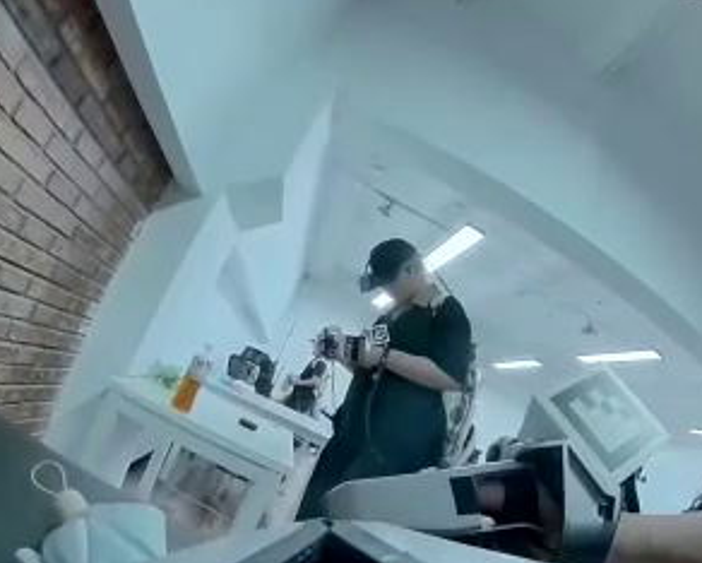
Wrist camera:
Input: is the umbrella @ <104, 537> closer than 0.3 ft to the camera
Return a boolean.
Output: false
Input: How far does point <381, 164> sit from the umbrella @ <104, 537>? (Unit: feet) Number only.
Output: 11.3
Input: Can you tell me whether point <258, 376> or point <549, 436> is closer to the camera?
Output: point <549, 436>
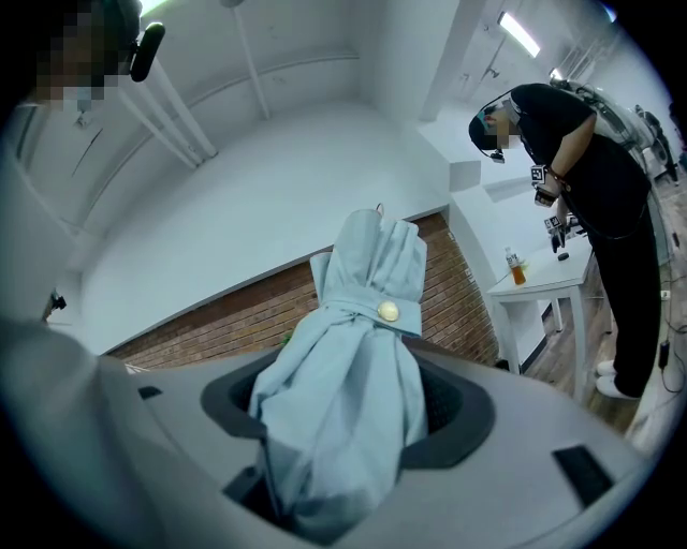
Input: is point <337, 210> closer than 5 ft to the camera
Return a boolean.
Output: true
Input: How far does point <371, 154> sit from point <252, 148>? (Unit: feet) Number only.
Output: 3.5
